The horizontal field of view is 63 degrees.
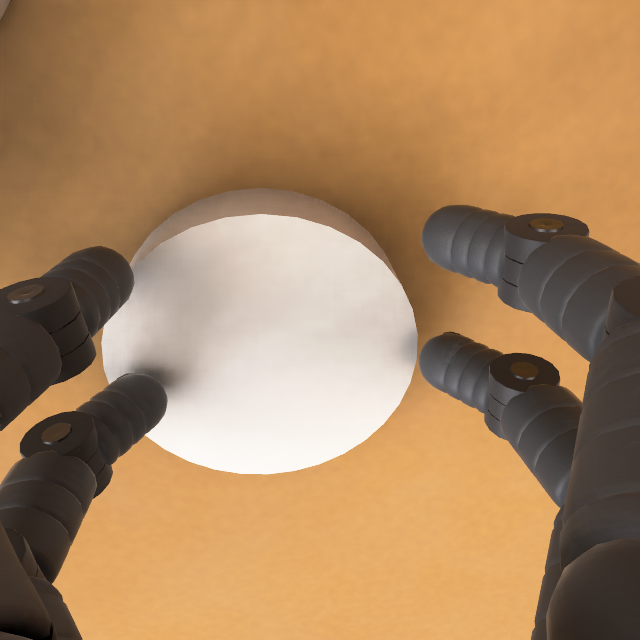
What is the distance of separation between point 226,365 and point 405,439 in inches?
3.52

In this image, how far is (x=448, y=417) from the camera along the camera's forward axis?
19.8cm

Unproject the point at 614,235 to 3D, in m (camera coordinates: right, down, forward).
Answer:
(0.094, -0.027, 0.165)

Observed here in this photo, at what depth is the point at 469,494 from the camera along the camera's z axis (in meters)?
0.222

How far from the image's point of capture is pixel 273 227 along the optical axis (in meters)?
0.128

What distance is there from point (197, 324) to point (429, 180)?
7.7 centimetres

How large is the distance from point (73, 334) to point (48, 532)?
39mm

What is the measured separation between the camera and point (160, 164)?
0.140 meters

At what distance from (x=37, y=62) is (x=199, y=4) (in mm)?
42

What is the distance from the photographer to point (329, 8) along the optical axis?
0.410 ft

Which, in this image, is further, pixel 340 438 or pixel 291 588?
pixel 291 588

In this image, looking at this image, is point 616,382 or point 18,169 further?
point 18,169

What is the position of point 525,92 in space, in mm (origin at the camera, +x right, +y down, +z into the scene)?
(56, -61, 140)

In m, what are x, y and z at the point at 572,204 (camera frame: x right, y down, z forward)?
(0.077, -0.035, 0.158)

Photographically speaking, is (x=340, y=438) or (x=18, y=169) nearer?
(x=18, y=169)

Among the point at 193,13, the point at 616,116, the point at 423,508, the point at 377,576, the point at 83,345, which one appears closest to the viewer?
the point at 83,345

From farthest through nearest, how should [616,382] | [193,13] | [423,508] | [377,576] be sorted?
[377,576] > [423,508] > [193,13] > [616,382]

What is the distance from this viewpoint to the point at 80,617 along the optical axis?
9.38 inches

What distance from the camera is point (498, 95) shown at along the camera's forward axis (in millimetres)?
139

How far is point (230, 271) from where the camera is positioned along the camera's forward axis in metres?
0.131

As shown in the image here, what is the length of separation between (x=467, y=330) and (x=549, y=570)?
100mm

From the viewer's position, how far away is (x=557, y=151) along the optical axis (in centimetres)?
14.9

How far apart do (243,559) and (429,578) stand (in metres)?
0.092
